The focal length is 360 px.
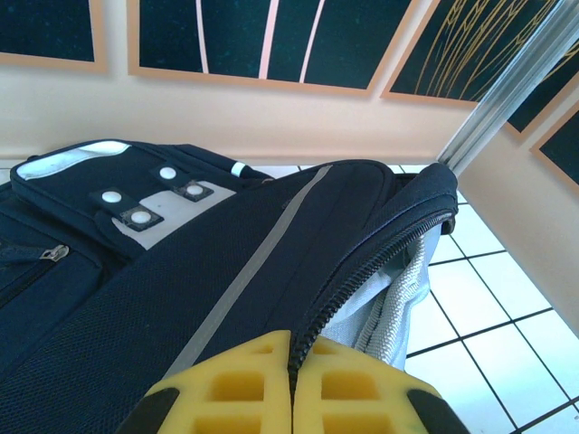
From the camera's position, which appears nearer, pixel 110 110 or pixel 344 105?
pixel 110 110

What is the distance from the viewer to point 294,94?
483mm

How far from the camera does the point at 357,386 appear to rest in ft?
0.237

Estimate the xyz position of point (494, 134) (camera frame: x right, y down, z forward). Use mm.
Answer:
(375, -154, 645)

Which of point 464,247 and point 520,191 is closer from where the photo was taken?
point 464,247

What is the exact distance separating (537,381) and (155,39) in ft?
1.877

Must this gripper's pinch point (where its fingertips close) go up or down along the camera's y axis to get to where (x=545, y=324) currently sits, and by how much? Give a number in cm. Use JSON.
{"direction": "down", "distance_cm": 10.8}

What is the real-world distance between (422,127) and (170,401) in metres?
0.654

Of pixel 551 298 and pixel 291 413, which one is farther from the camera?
pixel 551 298

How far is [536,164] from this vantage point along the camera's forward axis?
59.1 centimetres

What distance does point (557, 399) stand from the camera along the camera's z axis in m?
0.405

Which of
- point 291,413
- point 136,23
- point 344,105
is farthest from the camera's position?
point 344,105

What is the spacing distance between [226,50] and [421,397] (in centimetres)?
41.8

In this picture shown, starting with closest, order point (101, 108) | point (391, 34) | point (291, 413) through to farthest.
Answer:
point (291, 413)
point (101, 108)
point (391, 34)

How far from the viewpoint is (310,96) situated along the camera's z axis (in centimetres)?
49.3

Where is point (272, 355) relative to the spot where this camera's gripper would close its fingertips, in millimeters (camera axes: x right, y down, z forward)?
(-5, -5, -17)

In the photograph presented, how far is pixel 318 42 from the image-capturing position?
17.12 inches

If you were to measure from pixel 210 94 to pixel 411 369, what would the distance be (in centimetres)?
38.9

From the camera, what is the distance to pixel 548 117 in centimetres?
57.0

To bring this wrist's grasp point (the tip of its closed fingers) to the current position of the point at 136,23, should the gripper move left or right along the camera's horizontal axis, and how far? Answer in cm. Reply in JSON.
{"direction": "left", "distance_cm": 15.2}

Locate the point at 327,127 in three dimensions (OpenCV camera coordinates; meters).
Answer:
(0.060, -0.141, 0.550)

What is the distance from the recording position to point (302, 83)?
1.553 ft

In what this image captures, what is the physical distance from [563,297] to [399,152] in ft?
1.137

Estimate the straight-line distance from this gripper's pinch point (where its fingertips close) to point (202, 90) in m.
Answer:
0.401

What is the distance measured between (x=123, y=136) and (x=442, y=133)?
54.3 cm

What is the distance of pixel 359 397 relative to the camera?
0.239ft

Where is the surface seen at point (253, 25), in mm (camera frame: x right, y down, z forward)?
(-38, -214, 393)
